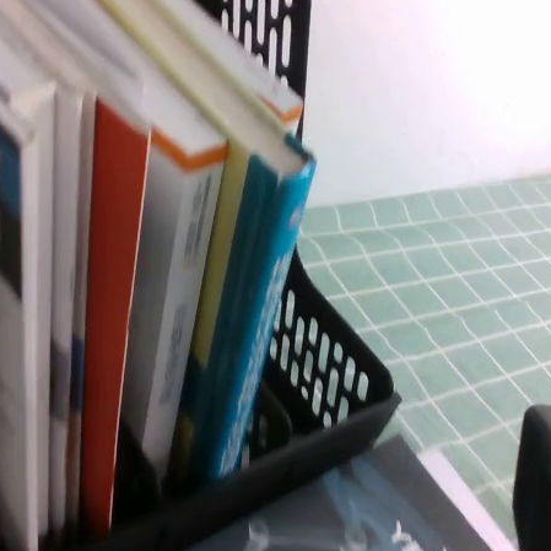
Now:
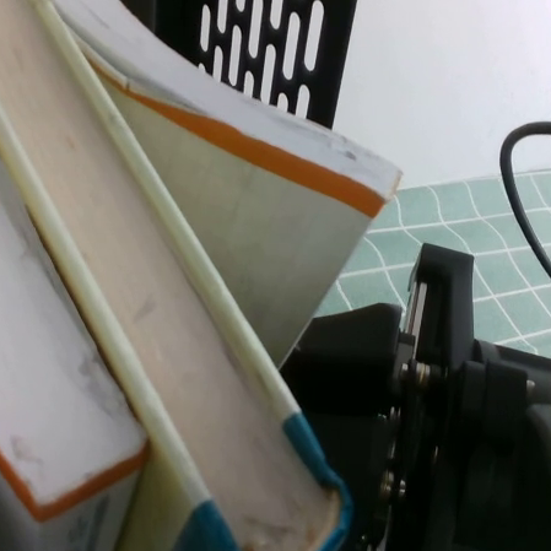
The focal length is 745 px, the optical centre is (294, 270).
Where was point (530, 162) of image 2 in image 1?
[482, 175]
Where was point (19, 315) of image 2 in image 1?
[162, 93]
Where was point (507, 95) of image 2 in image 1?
[451, 111]
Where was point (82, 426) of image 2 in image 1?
[198, 133]
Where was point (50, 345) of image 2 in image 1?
[178, 105]
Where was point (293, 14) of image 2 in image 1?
[278, 20]
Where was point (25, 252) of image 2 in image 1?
[160, 71]
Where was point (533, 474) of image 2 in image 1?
on the gripper
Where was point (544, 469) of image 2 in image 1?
on the gripper
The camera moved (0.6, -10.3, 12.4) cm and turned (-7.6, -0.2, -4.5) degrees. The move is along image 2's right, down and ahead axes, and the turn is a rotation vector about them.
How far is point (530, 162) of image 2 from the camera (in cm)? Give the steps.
In image 1: (482, 175)
Lens distortion: small
Without the rotation = (482, 175) rotated by (7.6, 0.2, 4.5) degrees = (501, 88)
Disparity in y = 88 - 162 = -74 px
Pixels from centre = 88 - 270 = -182 px
Depth = (focal length * move down - pixels from centre * move ahead) / disparity = (745 * (-10.3) - (-182) * 12.4) / (-74) = (-7673.5 - (-2256.8)) / (-74) = -5416.7 / (-74) = 73.2 cm
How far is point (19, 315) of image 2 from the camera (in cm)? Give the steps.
In image 1: (162, 93)
Lens distortion: small
Without the rotation = (162, 93) rotated by (7.6, 0.2, 4.5) degrees = (178, -26)
Disparity in y = -26 - 315 = -341 px
Pixels from centre = -26 - 270 = -296 px
Depth = (focal length * move down - pixels from centre * move ahead) / disparity = (745 * (-10.3) - (-296) * 12.4) / (-341) = (-7673.5 - (-3670.4)) / (-341) = -4003.1 / (-341) = 11.7 cm
